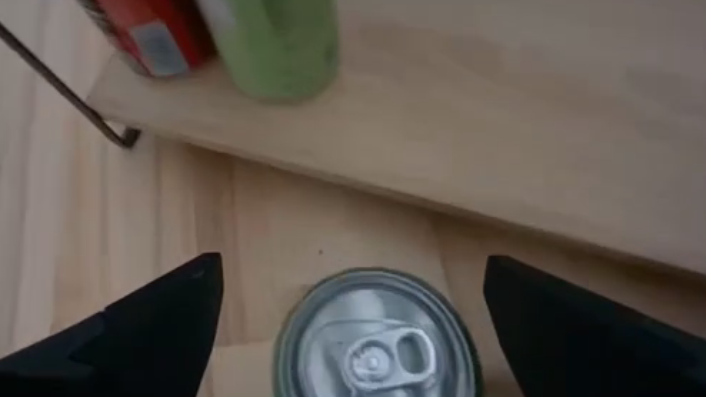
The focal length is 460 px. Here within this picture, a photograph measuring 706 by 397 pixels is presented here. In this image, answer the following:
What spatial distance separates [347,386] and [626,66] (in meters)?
0.227

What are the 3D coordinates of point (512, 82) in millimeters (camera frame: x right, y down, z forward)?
(84, -62, 251)

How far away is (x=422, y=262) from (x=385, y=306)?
12.7 cm

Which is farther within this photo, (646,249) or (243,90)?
(243,90)

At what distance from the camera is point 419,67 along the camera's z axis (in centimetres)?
25.8

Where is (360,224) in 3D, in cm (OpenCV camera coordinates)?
(0.4, 1.5, 27.1)

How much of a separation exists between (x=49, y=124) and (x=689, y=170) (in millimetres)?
383

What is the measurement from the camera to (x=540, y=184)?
0.226 meters

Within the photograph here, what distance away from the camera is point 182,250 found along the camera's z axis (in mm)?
270

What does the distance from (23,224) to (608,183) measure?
1.107 feet

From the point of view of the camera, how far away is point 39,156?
0.301 meters

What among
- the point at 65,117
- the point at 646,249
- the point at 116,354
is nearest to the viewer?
the point at 116,354

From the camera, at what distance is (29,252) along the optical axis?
274 mm

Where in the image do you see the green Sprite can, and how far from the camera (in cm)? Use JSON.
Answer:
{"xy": [379, 362], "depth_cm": 12.9}

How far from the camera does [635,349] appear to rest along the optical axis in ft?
0.222

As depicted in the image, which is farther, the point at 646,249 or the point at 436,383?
the point at 646,249

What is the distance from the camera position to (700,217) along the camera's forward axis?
0.706ft

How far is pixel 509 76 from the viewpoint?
0.829 ft
